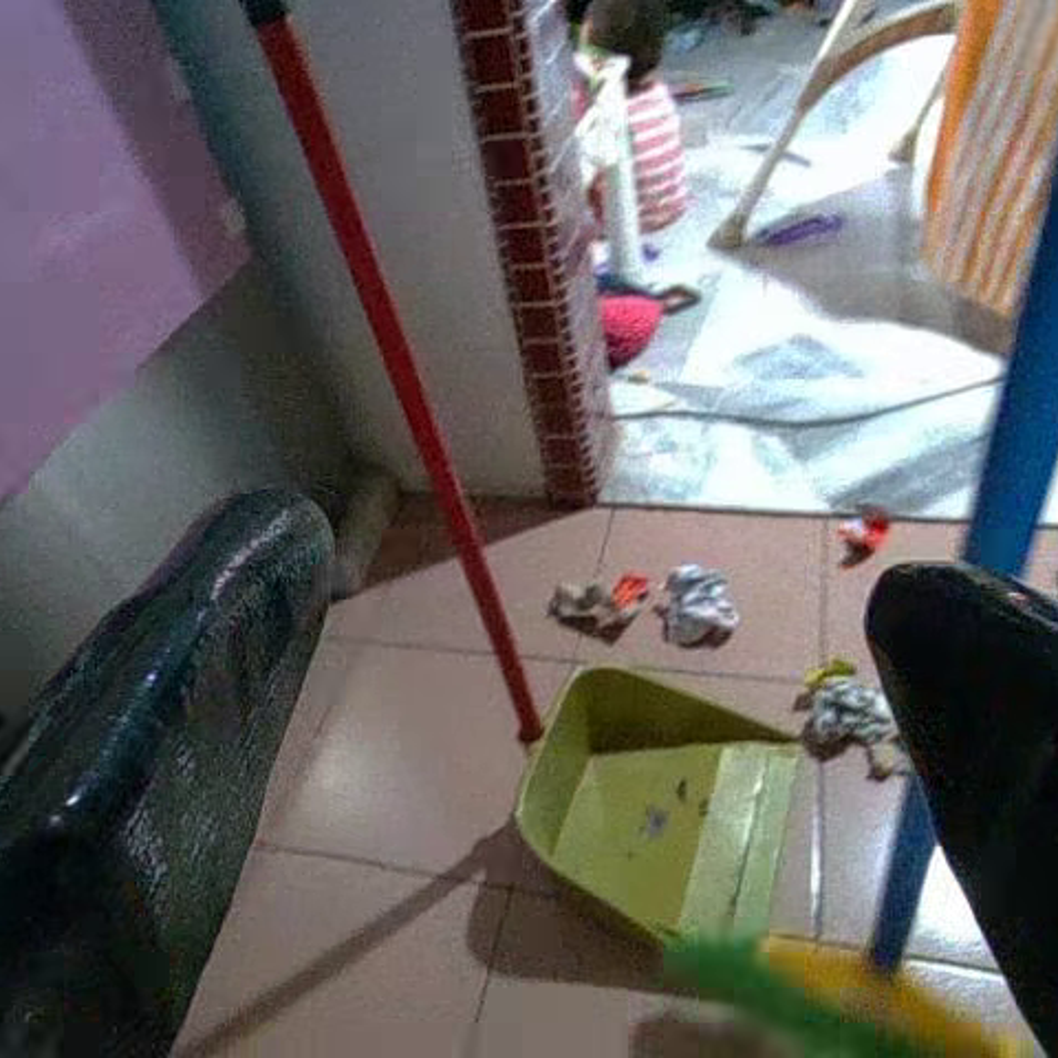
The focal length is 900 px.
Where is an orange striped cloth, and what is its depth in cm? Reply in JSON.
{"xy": [1015, 67], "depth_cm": 126.0}
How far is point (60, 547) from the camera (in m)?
0.793
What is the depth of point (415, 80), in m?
0.974
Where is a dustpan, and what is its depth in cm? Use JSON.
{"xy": [657, 792], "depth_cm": 95.3}
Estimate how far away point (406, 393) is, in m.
0.636
